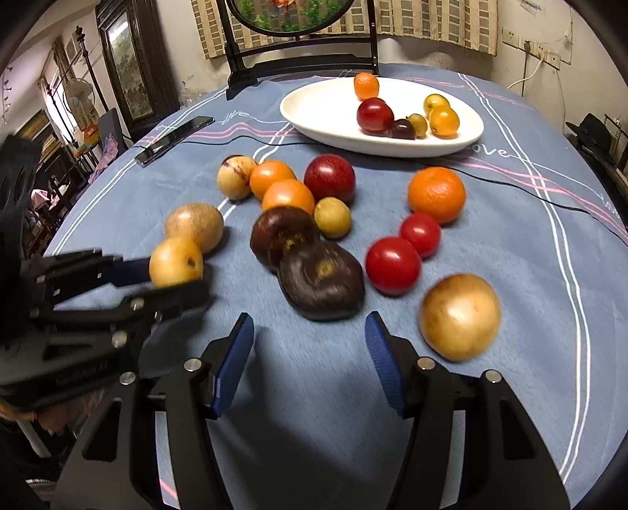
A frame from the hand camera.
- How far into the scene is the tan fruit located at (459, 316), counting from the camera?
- 9.2 cm
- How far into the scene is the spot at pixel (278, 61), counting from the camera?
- 43.6 cm
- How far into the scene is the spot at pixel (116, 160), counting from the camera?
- 35.0 cm
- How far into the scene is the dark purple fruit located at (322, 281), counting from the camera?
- 12.2 cm
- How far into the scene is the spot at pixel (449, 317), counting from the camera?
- 9.4 cm
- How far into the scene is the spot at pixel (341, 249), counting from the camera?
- 13.4 cm
